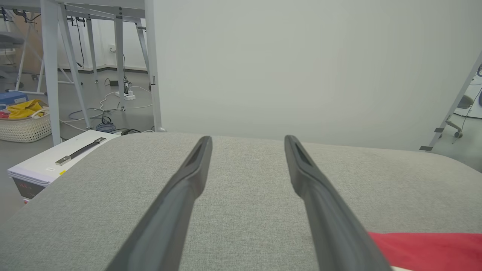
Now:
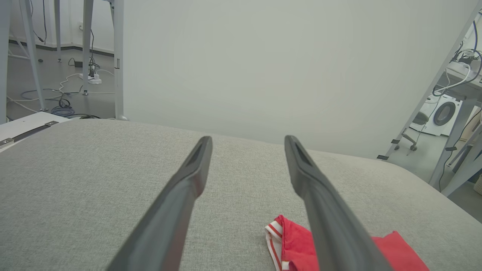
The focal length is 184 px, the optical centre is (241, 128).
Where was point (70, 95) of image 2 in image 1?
[110, 112]
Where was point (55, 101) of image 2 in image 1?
[98, 119]
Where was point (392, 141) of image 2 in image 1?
[435, 130]
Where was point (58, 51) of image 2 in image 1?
[95, 73]
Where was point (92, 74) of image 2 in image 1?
[126, 91]
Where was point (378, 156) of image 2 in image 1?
[420, 148]
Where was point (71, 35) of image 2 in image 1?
[104, 57]
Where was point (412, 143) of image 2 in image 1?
[457, 130]
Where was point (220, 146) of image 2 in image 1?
[257, 150]
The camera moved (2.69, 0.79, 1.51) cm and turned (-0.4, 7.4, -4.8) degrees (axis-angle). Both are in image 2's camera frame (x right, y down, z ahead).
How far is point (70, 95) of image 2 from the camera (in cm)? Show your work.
Same point in image 1: (110, 112)
Lens distortion: too large to triangulate
Depth by eye ≈ 133.9 cm
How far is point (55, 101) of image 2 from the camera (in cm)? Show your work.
Same point in image 1: (98, 119)
Lens distortion: too large to triangulate
Depth by eye ≈ 119.5 cm
